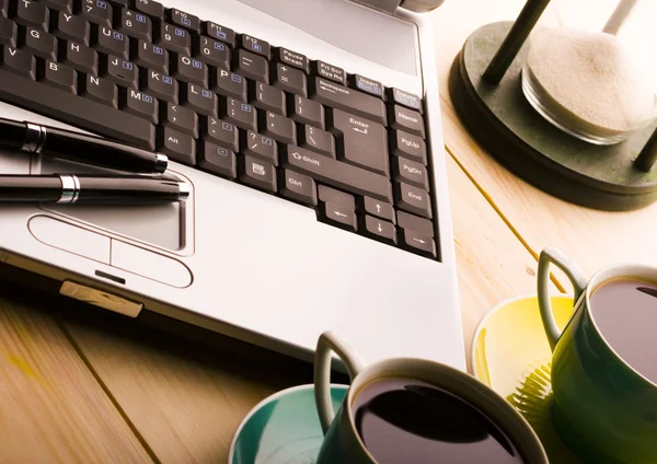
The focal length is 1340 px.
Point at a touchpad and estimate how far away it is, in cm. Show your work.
Location: (122, 216)
Endpoints: (31, 170), (184, 240)
Size in pixels = √((184 - 31)² + (240 - 170)²) = 168 px
Actual size ≈ 6.4 cm
Depth = focal length × actual size / size in pixels = 1340 × 6.4 / 168 = 51.0 cm
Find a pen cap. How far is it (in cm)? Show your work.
Location: (102, 152)
Endpoints: (46, 140), (166, 165)
Size in pixels = √((166 - 46)² + (165 - 140)²) = 123 px
Actual size ≈ 4.8 cm
Depth = focal length × actual size / size in pixels = 1340 × 4.8 / 123 = 52.3 cm
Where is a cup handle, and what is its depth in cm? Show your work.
Location: (545, 288)
Endpoints: (550, 348), (561, 252)
Size in pixels = √((561 - 550)² + (348 - 252)²) = 97 px
Actual size ≈ 4.0 cm
Depth = focal length × actual size / size in pixels = 1340 × 4.0 / 97 = 55.3 cm
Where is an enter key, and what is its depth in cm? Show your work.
Location: (360, 141)
Endpoints: (332, 114), (389, 170)
Size in pixels = √((389 - 332)² + (170 - 114)²) = 80 px
Actual size ≈ 3.5 cm
Depth = focal length × actual size / size in pixels = 1340 × 3.5 / 80 = 58.6 cm
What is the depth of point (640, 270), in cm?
54.4
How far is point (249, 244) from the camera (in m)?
0.527
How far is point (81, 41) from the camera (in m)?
0.551
